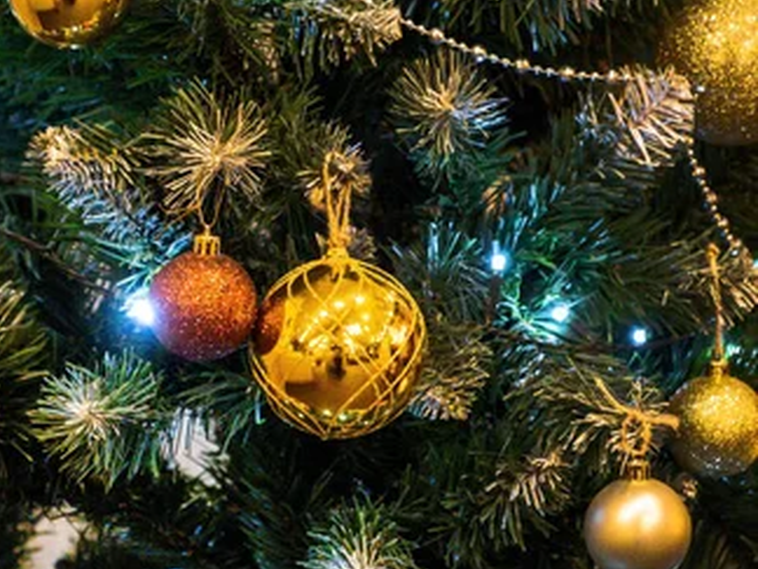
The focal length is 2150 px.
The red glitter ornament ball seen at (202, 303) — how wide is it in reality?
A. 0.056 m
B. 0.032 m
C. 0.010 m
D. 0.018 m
A. 0.056 m
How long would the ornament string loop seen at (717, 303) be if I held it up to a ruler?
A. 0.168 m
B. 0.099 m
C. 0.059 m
C. 0.059 m
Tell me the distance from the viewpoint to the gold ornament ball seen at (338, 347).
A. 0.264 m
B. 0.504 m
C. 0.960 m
C. 0.960 m
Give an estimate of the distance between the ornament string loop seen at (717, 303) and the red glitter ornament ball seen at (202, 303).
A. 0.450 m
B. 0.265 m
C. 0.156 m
B. 0.265 m
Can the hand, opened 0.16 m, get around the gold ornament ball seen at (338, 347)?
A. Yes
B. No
A. Yes
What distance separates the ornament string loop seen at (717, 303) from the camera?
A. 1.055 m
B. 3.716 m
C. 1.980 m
A. 1.055 m
